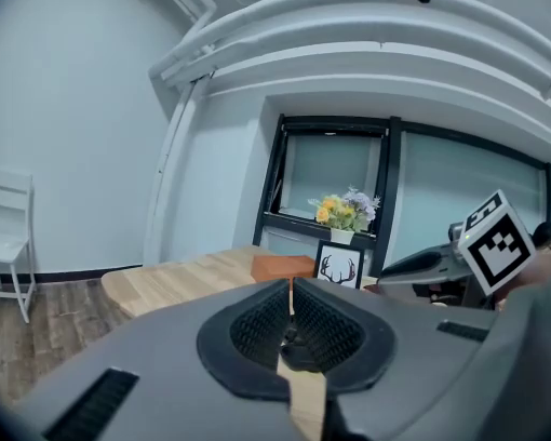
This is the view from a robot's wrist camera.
Tell me the distance from the camera to pixel (231, 160). Report lengths in m. Number only.
1.13
Would you say pixel (237, 61) lies more than 0.47 m from where the camera is?
yes
Would you say pixel (402, 161) is behind pixel (160, 181), depth-wise, from the camera's view?
no
From where this photo was taken, how far away is pixel (173, 176) (m)? Number only.
1.19
Please report the distance between the lens and pixel (289, 181). Report lengths in m. Number only.
1.39
Camera distance of pixel (143, 219) (m)? Number only.
1.41
